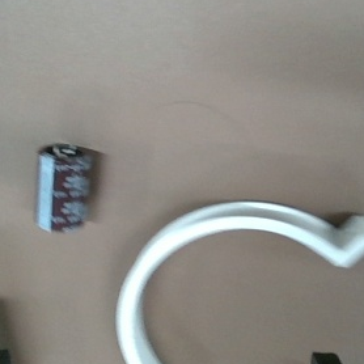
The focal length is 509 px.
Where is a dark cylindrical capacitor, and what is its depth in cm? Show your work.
Location: (67, 187)
Edges: (64, 232), (70, 145)
Size in the image = sqrt((70 - 64)^2 + (232 - 145)^2) = 87 px
Real size: about 5.3 cm
Depth = focal length * real size / size in the image = 509 * 5.3 / 87 = 31.0 cm
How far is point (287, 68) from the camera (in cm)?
28.0
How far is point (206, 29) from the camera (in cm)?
27.8
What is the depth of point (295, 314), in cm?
32.9
